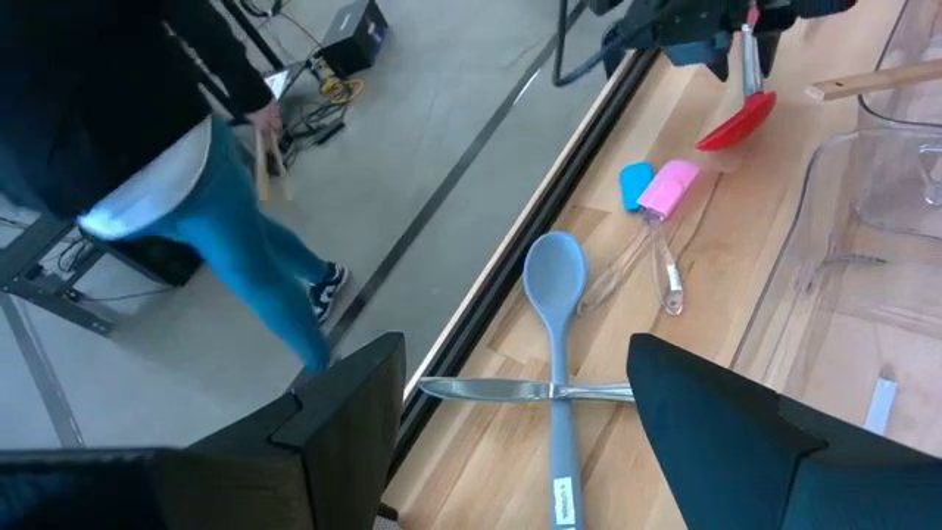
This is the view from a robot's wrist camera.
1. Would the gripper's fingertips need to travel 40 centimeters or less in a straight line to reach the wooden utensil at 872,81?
Yes.
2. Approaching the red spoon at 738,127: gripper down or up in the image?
Up.
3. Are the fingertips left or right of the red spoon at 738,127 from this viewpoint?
Left.
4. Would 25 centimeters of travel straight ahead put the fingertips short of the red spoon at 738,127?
Yes.
